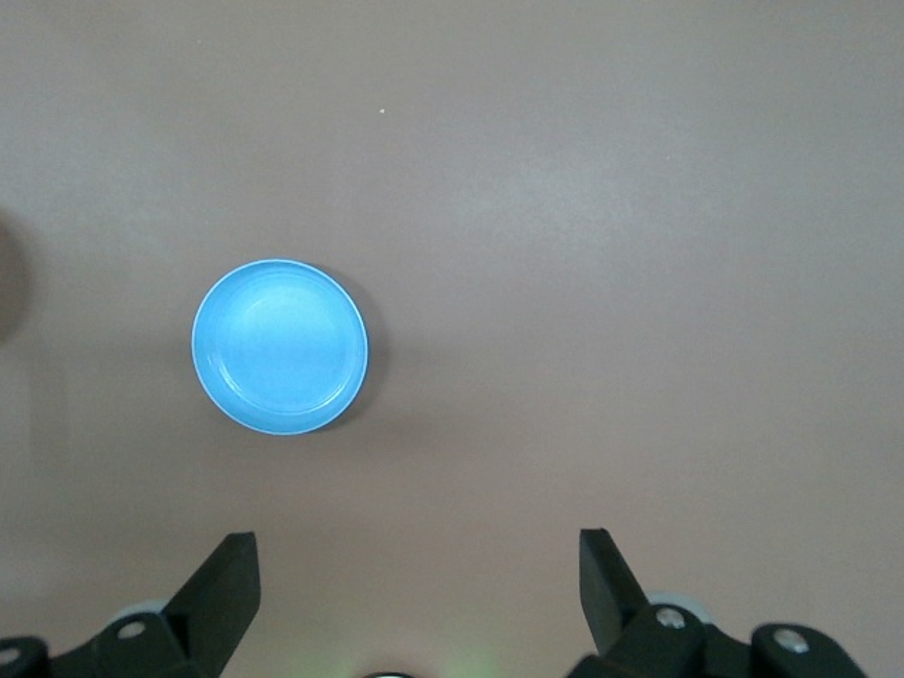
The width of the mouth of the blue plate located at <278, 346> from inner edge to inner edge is 18.3cm.
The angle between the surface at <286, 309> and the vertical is 89°.
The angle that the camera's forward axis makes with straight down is 8°.
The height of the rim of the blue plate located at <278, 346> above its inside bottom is 1.6cm.
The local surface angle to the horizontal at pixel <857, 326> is 0°.
